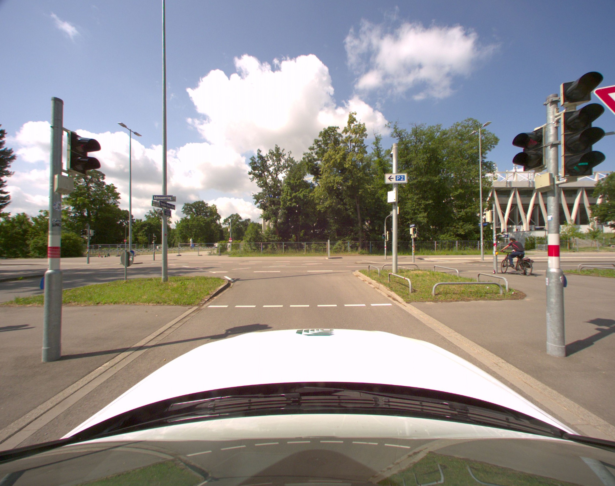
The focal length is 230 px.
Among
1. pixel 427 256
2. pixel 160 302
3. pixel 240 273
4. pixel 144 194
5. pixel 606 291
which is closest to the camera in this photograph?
pixel 160 302

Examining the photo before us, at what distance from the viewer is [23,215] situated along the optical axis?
36155 mm

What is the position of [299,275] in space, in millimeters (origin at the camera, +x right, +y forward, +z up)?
(-616, 11346, -1638)

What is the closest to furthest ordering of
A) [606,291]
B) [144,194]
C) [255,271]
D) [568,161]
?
1. [568,161]
2. [606,291]
3. [144,194]
4. [255,271]

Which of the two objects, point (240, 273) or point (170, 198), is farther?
point (240, 273)

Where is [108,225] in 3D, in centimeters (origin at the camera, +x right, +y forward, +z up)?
(-5394, 6095, 427)

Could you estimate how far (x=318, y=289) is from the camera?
306 inches

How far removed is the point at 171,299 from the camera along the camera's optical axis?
629 centimetres

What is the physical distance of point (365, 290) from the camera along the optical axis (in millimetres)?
7550

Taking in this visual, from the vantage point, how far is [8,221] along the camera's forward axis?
35618 millimetres

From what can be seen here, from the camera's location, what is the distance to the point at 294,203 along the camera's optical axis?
1447 inches

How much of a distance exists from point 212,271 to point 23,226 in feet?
150

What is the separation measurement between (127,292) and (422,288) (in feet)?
29.3

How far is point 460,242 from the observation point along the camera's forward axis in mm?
38491

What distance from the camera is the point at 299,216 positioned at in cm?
3874

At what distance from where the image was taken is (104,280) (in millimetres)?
10272

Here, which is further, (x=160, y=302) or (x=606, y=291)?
(x=606, y=291)

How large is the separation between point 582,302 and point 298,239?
4174 cm

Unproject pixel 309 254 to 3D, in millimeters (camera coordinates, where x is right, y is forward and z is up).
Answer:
(-353, 35899, -2008)

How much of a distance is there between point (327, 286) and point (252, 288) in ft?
8.83

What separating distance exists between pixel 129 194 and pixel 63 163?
22.4m

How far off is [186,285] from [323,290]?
4686mm

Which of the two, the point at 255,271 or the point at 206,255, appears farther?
the point at 206,255
